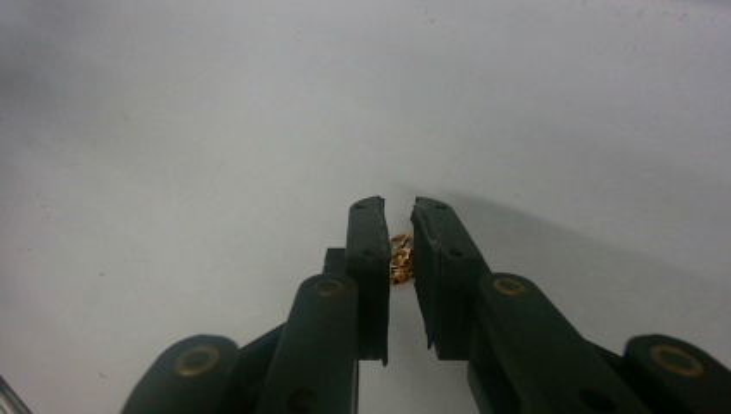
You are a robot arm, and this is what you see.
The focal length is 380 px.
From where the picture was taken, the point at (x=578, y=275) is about ten centimetres away.
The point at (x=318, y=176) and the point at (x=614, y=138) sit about nine centimetres from each other.
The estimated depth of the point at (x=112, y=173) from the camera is seventeen centimetres.
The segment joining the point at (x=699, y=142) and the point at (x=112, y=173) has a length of twenty-two centimetres.
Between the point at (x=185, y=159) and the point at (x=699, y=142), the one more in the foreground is the point at (x=699, y=142).
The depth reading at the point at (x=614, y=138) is ten centimetres.
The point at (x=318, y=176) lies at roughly fourteen centimetres from the camera.
